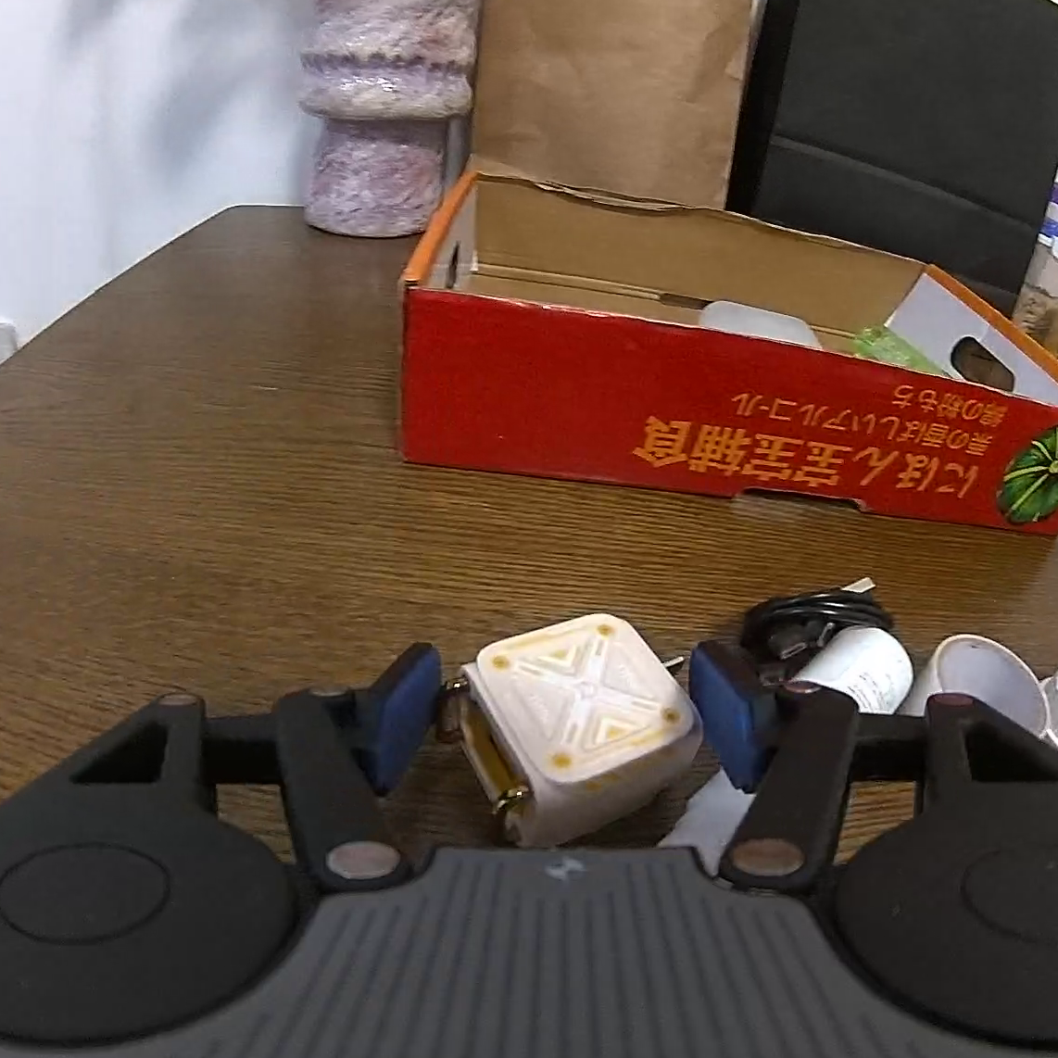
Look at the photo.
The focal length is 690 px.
Operator: Should a planner that only sees the left half of the picture be able to grasp the black bag seen at (905,101)?
(A) yes
(B) no
Robot: B
Operator: Which of the purple vase or the white cube charger would a right-to-left scan of the image pass over first?
(A) the purple vase
(B) the white cube charger
Robot: B
Operator: Does the open red cardboard box seen at (757,445) appear somewhere other than right of the photo's centre?
(A) yes
(B) no
Robot: B
Operator: Should I advise someone starting from the white cube charger to search to the left in the image for the purple vase?
(A) yes
(B) no
Robot: A
